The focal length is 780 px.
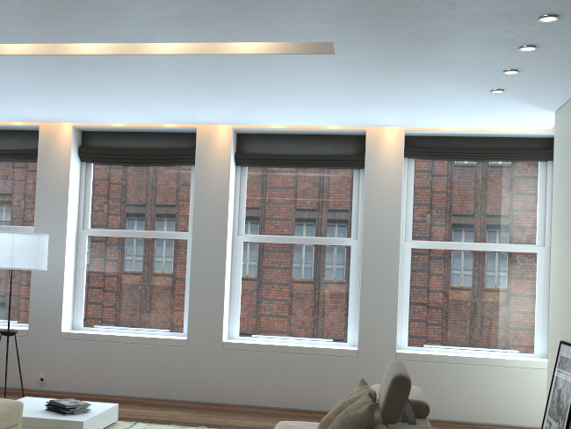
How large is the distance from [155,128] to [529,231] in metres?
4.21

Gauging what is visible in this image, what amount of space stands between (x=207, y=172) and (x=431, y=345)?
3.06 meters

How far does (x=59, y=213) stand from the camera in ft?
28.4

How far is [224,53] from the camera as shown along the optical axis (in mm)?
5665

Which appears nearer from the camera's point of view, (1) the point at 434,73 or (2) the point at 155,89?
(1) the point at 434,73

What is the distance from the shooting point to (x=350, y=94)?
22.3 feet

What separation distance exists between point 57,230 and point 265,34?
445cm

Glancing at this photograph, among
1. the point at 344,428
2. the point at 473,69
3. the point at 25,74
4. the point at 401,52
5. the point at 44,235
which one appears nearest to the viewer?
the point at 344,428

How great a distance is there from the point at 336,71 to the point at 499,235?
3.37 meters

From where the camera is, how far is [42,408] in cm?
652

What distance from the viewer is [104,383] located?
844 centimetres

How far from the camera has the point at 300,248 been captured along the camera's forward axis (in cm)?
869

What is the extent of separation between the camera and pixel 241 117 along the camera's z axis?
7.91m

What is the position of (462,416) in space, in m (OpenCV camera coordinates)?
(1.81, 2.06, 8.04)

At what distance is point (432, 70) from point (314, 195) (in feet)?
9.95

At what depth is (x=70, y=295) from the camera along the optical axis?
8800mm

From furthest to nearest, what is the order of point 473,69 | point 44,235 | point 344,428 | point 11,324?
point 11,324
point 44,235
point 473,69
point 344,428

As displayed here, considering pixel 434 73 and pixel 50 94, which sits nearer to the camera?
pixel 434 73

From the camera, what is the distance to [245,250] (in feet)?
28.7

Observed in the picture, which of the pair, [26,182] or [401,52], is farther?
[26,182]

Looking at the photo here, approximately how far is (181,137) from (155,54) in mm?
3171

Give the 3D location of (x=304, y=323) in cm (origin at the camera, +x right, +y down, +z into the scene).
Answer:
(21, 120, 862)

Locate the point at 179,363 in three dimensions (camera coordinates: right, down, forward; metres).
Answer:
(-1.15, 1.62, 8.38)
